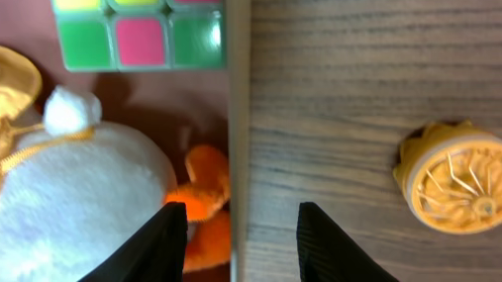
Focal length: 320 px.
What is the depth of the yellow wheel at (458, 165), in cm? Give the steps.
Actual span ≈ 5.3 cm
Endpoints: (437, 123), (489, 228)
Span in pixels = √((489 − 437)² + (228 − 123)²) = 117 px
Distance from the camera = focal length × actual span ÷ span in pixels = 320 × 5.3 ÷ 117 = 14.5 cm
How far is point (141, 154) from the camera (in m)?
0.14
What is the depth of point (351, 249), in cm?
6.5
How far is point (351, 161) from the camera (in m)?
0.17
